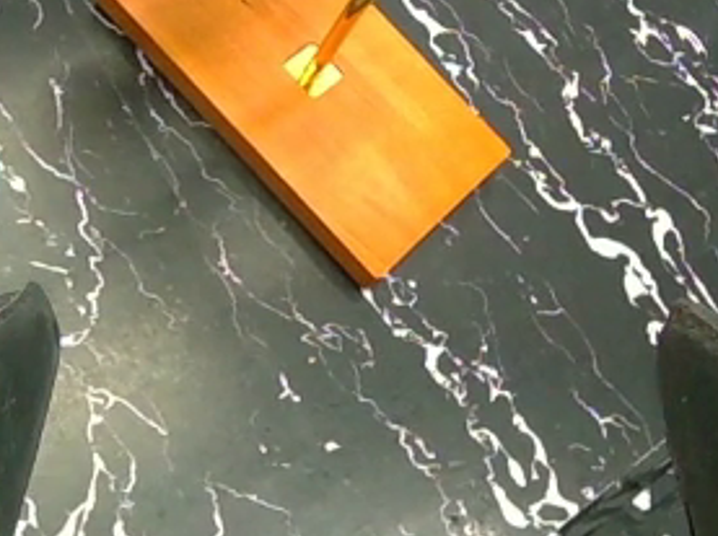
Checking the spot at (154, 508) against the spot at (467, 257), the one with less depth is the spot at (154, 508).
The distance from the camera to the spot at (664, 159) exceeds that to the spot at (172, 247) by thirteen centimetres.
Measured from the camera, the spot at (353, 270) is fifty-two centimetres away.
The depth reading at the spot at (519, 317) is fifty-six centimetres.
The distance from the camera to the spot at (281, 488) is forty-eight centimetres.
